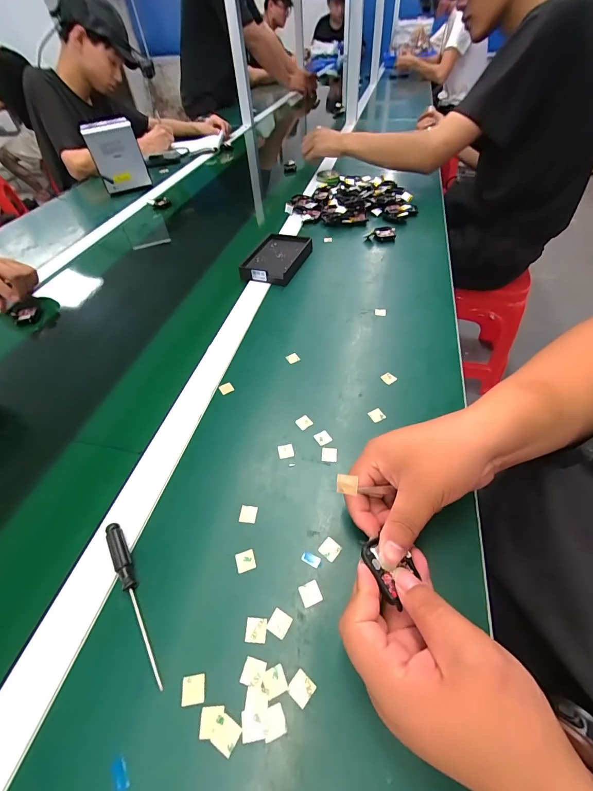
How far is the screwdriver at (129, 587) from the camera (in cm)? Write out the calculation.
Edges: (112, 523), (161, 691)
Real span across the view ≈ 14.1 cm
Apparent span = sqrt((161 - 112)^2 + (691 - 523)^2) = 175 px
Focal length ≈ 330 px
Distance from the camera = focal length * real span / apparent span = 330 * 14.1 / 175 = 26.6 cm
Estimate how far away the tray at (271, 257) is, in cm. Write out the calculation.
Edges: (241, 279), (311, 239)
Real span across the view ≈ 14.8 cm
Apparent span = sqrt((311 - 241)^2 + (279 - 239)^2) = 81 px
Distance from the camera = focal length * real span / apparent span = 330 * 14.8 / 81 = 60.3 cm
